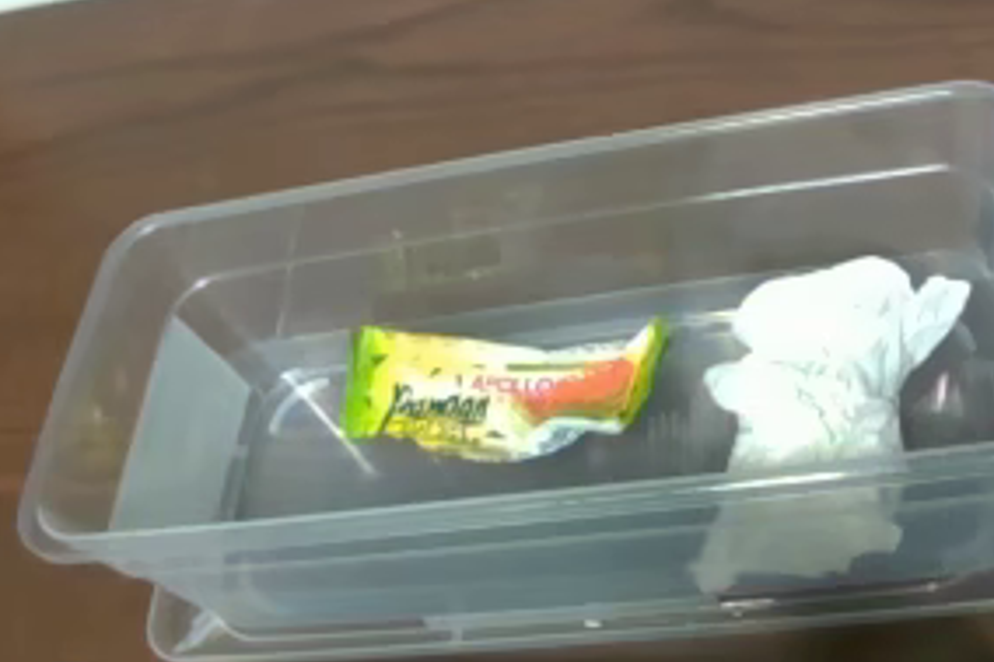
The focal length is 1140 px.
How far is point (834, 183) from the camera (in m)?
0.386
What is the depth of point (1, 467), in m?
0.504
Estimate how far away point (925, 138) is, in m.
0.366
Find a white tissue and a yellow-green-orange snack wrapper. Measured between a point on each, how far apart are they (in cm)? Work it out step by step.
White tissue: pixel (841, 331), depth ≈ 39.1 cm
Yellow-green-orange snack wrapper: pixel (484, 401), depth ≈ 42.5 cm
Difference across the image ≈ 12.9 cm
Depth difference = 42.5 - 39.1 = 3.4 cm
Straight-line distance = sqrt(difference across the image^2 + depth difference^2) = sqrt(12.9^2 + 3.4^2) = 13.3 cm
